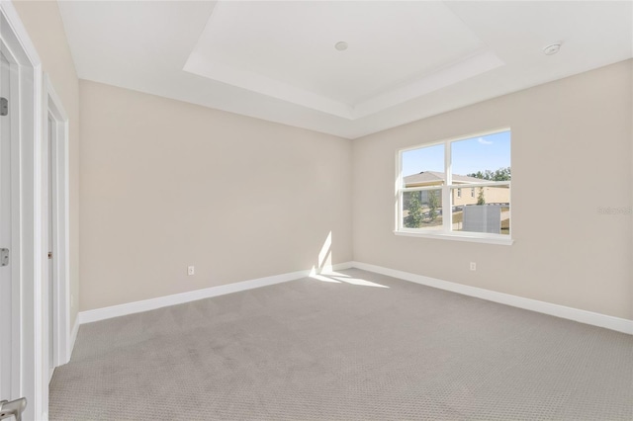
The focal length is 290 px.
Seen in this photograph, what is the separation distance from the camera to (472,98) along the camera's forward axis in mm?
3666

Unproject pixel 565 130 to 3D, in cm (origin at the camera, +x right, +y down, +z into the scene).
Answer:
(270, -86, 310)

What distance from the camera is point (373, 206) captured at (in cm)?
532

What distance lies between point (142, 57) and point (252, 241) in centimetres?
259

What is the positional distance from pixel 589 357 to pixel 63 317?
4218 mm

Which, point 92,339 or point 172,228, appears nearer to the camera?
point 92,339

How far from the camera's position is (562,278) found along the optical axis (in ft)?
10.3

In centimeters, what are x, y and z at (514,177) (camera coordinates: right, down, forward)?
(243, -41, 350)

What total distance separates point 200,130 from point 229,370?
2946 mm

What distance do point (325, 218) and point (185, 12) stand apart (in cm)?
374

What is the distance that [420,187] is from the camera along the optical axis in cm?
468

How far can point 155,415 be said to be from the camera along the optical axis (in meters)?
1.69

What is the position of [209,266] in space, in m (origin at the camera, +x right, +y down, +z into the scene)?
(-1.46, 0.76, 3.88)

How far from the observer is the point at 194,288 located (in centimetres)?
376

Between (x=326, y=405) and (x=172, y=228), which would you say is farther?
(x=172, y=228)

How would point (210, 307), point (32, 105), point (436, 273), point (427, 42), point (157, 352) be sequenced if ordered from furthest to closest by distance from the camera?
point (436, 273)
point (210, 307)
point (427, 42)
point (157, 352)
point (32, 105)

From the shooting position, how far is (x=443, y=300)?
145 inches

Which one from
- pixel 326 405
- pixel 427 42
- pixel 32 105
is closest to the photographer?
pixel 32 105

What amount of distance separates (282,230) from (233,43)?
8.86 feet

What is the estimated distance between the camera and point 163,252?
3.54 metres

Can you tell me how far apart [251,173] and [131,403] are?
3.08 metres

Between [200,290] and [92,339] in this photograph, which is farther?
[200,290]

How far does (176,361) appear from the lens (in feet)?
7.50
